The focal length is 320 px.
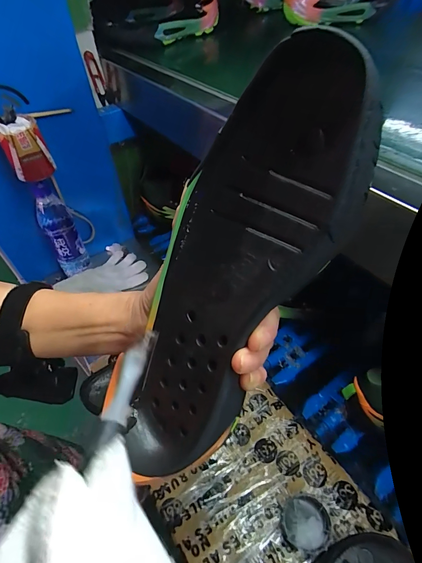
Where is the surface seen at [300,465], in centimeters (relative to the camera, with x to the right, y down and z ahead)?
(13.1, 26.9, 46.3)

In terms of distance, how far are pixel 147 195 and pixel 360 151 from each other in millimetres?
754

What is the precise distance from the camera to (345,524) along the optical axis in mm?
418

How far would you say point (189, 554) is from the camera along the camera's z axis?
15.88 inches

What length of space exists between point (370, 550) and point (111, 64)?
2.713ft

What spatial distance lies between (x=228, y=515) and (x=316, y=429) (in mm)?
192

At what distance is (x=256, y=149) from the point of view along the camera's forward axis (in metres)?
0.194

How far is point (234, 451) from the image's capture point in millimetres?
483

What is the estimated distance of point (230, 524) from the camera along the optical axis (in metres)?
0.422

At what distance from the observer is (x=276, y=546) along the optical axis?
40.7cm

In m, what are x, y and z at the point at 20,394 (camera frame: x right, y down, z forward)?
(-0.179, 0.106, 0.298)

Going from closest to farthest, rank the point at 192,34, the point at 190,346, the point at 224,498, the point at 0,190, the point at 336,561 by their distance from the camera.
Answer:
the point at 190,346, the point at 336,561, the point at 224,498, the point at 0,190, the point at 192,34

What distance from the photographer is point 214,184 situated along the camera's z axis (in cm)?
21.2

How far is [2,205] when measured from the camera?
0.605m

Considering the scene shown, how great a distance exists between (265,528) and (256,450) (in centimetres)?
9.4

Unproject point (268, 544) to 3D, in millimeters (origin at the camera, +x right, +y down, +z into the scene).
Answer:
(75, 339, 409)

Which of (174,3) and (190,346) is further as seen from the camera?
(174,3)

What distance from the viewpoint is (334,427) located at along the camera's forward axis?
529 mm

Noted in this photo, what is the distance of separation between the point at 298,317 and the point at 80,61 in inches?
24.31

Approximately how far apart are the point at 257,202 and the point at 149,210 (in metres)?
0.709

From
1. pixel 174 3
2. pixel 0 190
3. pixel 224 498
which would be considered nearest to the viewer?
pixel 224 498

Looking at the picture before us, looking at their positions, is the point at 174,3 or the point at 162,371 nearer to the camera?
the point at 162,371

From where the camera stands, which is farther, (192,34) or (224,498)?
(192,34)
